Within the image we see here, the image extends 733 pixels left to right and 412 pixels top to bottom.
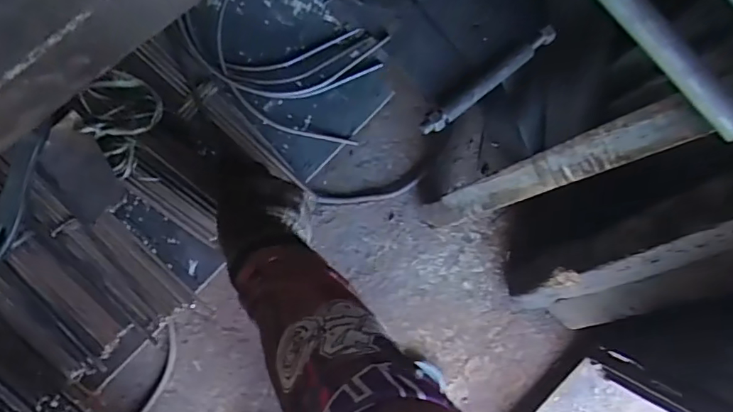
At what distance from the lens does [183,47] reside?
0.62m

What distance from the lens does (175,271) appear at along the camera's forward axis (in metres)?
0.63

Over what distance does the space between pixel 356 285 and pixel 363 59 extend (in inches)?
19.89

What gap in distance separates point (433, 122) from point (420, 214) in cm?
41.9

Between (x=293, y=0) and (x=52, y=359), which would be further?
(x=293, y=0)

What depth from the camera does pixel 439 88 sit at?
645 mm

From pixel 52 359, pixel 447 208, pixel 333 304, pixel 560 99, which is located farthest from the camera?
pixel 447 208

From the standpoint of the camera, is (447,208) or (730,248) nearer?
(730,248)

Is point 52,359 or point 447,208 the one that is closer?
point 52,359

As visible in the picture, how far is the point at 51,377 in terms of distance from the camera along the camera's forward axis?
0.58 meters

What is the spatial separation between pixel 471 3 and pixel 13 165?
0.57 meters

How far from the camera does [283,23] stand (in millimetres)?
652

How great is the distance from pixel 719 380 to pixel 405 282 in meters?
0.53

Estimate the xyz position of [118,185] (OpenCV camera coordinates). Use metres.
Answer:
(-0.286, -0.023, 0.609)

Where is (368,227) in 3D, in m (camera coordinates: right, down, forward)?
(0.003, 0.042, 1.021)

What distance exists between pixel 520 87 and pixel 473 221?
27.8 centimetres

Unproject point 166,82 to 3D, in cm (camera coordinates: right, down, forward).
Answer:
(-23.4, -14.4, 62.0)

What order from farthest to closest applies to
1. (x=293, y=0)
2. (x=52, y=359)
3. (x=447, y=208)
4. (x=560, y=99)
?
(x=447, y=208) → (x=560, y=99) → (x=293, y=0) → (x=52, y=359)

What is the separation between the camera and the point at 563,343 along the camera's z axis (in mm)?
1003

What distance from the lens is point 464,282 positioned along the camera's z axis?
1.04 meters

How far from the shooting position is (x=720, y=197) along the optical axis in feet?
1.95

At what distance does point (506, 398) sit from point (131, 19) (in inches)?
38.48

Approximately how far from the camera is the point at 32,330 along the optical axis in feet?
1.92
